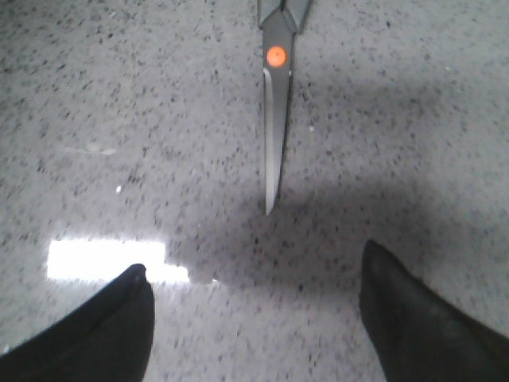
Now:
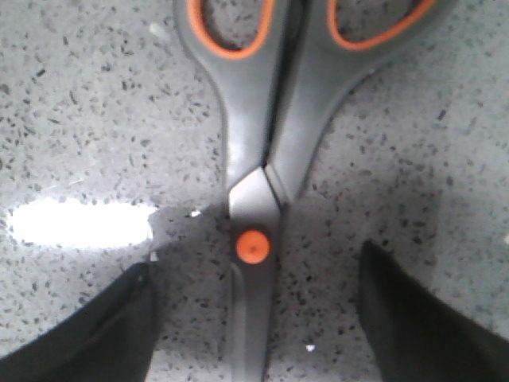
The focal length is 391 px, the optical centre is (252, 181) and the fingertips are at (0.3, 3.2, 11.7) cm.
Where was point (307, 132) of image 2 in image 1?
out of view
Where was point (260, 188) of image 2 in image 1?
[279, 22]
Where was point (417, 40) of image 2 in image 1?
out of view
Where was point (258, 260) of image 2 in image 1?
[279, 64]
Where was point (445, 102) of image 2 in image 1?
out of view
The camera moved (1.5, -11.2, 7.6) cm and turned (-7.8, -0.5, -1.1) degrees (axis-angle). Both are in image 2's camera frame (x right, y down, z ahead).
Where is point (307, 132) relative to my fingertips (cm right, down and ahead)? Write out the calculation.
Same point in image 1: out of view, so can't triangulate
Depth by eye ≈ 11.4 cm
Right of the camera = (x - centre x) * depth / focal length = (307 - 252) * 11.4 / 391 = 1.6 cm
Down from the camera = (y - centre y) * depth / focal length = (132 - 181) * 11.4 / 391 = -1.4 cm
Offset = (right, down, depth) - fingertips = (1.6, -1.4, 11.4) - (0.3, 3.2, 11.7) = (1.3, -4.6, -0.3) cm
Between the fingers? no
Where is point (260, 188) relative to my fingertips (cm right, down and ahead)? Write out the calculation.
Same point in image 1: (279, 22)
Lens distortion: small
With the camera's turn undone = (279, 22) rotated by (7.8, 0.5, 1.1) degrees = (288, -44)
Parallax in y = -44 - 188 = -232 px
Pixels from centre = -44 - 181 = -225 px
Depth = (focal length * move down - pixels from centre * move ahead) / parallax = (391 * (-11.2) - (-225) * 7.6) / (-232) = (-4379.2 - (-1710)) / (-232) = -2669.2 / (-232) = 11.5 cm
Right of the camera = (x - centre x) * depth / focal length = (260 - 252) * 11.5 / 391 = 0.2 cm
Down from the camera = (y - centre y) * depth / focal length = (188 - 181) * 11.5 / 391 = 0.2 cm
Offset = (right, down, depth) - fingertips = (0.2, 0.2, 11.5) - (0.3, 3.2, 11.7) = (-0.1, -3.0, -0.2) cm
Between the fingers? no
